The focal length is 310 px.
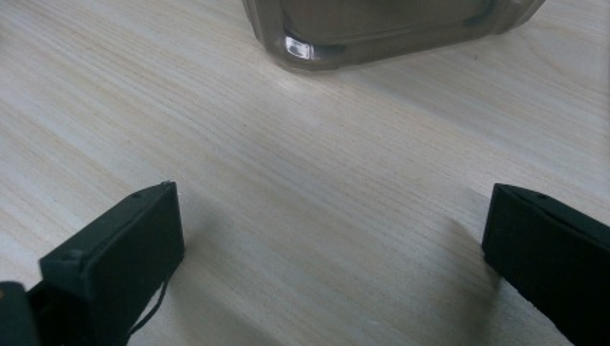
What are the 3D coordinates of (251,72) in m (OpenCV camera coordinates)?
(-0.022, -0.041, 0.130)

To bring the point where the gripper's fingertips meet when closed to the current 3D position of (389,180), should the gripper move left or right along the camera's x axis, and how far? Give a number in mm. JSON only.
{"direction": "right", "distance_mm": 20}

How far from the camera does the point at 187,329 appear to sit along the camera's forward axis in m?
0.087

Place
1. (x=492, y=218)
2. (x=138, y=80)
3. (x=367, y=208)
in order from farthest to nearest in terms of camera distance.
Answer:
(x=138, y=80)
(x=367, y=208)
(x=492, y=218)

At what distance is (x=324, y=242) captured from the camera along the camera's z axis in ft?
0.320

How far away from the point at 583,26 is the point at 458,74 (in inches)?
2.75

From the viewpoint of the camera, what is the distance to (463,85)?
127 millimetres

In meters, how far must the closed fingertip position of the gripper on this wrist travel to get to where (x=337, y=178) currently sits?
0.007

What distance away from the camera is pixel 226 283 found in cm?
9.2

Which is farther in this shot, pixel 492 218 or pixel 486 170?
pixel 486 170

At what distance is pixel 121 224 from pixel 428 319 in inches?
3.23

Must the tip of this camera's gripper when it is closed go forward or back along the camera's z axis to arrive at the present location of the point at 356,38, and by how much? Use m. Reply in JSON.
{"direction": "forward", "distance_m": 0.024}

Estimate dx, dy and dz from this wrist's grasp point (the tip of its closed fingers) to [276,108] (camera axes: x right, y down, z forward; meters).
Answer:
(-0.019, -0.031, 0.009)

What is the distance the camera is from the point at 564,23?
0.471 feet

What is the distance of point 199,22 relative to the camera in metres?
0.144

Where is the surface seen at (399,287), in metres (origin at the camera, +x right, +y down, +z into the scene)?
(0.028, 0.034, 0.092)

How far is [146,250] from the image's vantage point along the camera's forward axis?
68 mm

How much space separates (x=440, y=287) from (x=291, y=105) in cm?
8.1

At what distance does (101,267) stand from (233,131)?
0.070m

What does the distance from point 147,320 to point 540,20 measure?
0.652 ft

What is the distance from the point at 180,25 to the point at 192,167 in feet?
0.250

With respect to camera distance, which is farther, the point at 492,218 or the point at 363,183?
the point at 363,183

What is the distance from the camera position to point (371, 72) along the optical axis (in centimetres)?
13.0

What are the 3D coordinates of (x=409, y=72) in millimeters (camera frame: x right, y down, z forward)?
(44, -41, 130)

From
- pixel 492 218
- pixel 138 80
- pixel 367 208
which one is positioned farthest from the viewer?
pixel 138 80

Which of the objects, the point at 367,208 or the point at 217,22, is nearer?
the point at 367,208

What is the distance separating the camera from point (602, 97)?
124 mm
